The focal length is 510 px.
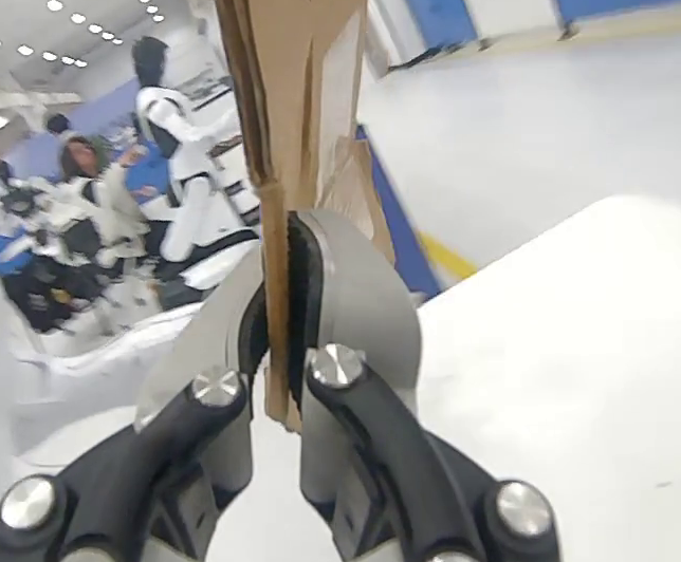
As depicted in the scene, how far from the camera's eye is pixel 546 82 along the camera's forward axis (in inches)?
156.24

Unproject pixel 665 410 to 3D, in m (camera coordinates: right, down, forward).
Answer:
(0.347, 0.136, 0.599)

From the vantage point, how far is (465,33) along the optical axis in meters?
5.779

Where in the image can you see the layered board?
(294,26)

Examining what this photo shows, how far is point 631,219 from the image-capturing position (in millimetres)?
908

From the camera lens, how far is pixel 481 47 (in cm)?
576.8

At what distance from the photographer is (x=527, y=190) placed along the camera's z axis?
8.844 feet

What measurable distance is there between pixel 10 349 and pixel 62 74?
280.51 inches

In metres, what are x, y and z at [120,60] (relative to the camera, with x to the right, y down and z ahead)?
(-2.754, -2.860, 6.077)

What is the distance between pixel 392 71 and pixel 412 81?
0.809 meters

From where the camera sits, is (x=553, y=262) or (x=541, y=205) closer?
(x=553, y=262)

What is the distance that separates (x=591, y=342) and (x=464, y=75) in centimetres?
507.8

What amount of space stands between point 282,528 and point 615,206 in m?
0.781

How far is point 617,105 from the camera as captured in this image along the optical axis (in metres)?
3.071

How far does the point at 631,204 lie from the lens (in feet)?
3.099

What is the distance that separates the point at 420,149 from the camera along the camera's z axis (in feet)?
12.957

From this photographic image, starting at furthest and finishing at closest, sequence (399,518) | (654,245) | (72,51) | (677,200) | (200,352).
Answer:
(72,51), (677,200), (654,245), (200,352), (399,518)

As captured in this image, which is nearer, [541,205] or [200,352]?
[200,352]
